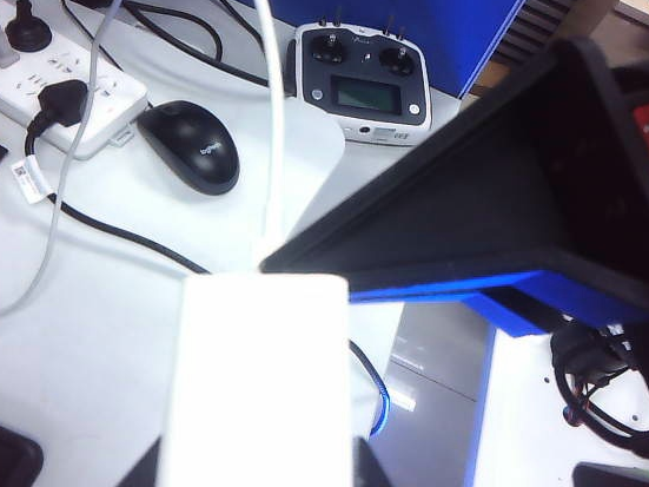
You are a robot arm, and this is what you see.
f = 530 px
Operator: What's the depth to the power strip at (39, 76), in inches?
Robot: It's 18.6 in away.
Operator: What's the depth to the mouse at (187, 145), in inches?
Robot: It's 18.2 in away.
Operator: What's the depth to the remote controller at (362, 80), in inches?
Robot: It's 25.0 in away.
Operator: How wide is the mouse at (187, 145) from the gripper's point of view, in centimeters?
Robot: Best guess: 6.1 cm.
